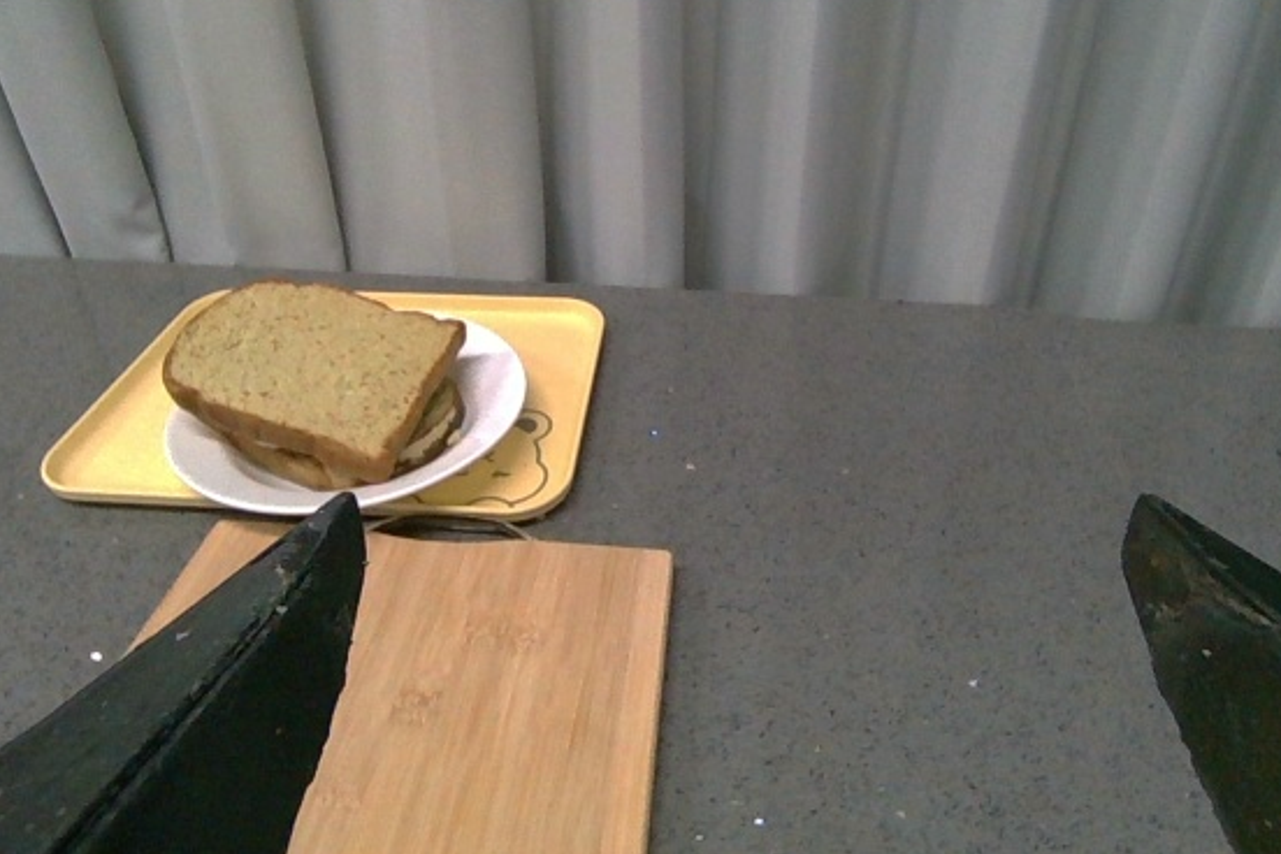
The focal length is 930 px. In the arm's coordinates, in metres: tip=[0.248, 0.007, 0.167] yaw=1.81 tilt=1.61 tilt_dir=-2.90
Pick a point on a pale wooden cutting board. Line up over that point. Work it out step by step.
Pale wooden cutting board: pixel (495, 722)
Going straight down, the gripper lands: below the picture
Offset right in the picture ≈ -0.079 m
Offset up in the picture ≈ 0.175 m
Picture right, in the arm's axes = (cos(yaw), sin(yaw)) = (cos(1.81), sin(1.81)) = (-0.237, 0.972)
Picture up, in the arm's axes = (-sin(yaw), cos(yaw)) = (-0.972, -0.237)
Move = offset right * picture right + offset up * picture up = -0.079 * (-0.237, 0.972) + 0.175 * (-0.972, -0.237) = (-0.151, -0.118) m
Target = tip + move = (0.248, 0.007) + (-0.151, -0.118) = (0.097, -0.111) m
Length of the move = sqrt((-0.151)^2 + (-0.118)^2) = 0.192 m
Lined up to begin with (within 0.02 m)? 0.192 >= 0.02, so no
